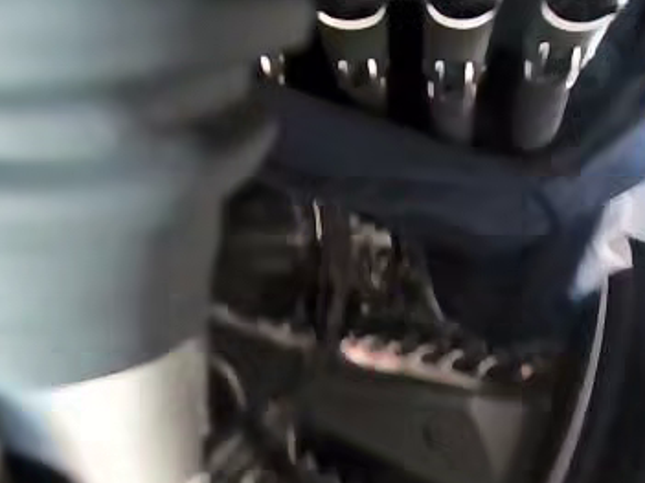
Prompt: depth of point (568, 8)
Response: About 108 millimeters

Prompt: How far is point (138, 245) from where the picture was taken?
Response: About 64 millimeters

Prompt: I need to know which is nearer the camera, point (456, 94) or point (28, 21).
Response: Point (28, 21)

